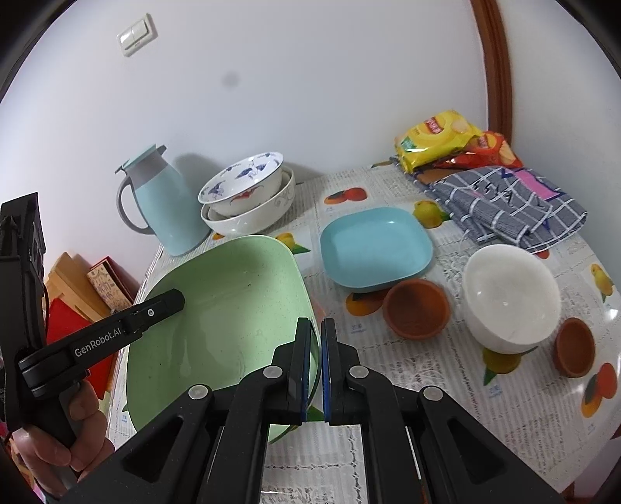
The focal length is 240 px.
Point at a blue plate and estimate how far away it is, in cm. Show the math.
Pixel: (373, 249)
Edge pixels: (323, 263), (427, 235)
Apparent span = √((427 − 323)² + (263 − 235)²) = 108 px
Actual span ≈ 14.5 cm
Distance from the camera = focal length × actual span / apparent span = 240 × 14.5 / 108 = 32.2 cm
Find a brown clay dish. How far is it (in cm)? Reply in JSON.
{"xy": [417, 310], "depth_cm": 24.0}
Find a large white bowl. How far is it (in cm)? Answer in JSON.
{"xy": [512, 298], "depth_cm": 21.8}
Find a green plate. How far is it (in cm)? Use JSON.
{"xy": [244, 291], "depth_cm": 17.4}
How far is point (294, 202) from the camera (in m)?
0.480
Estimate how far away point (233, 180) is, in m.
0.480
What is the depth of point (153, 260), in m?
0.496
